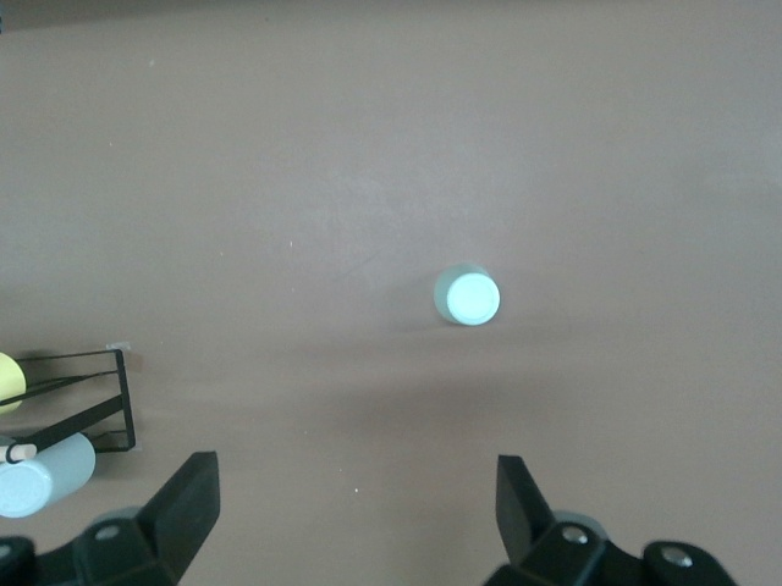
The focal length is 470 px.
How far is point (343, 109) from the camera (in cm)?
57.1
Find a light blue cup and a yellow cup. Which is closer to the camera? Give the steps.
Light blue cup: pixel (37, 482), depth ≈ 45.8 cm
Yellow cup: pixel (12, 377), depth ≈ 54.6 cm
Depths: 45.8 < 54.6
Answer: light blue cup
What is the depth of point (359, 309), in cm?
59.1
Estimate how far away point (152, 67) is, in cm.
57.1
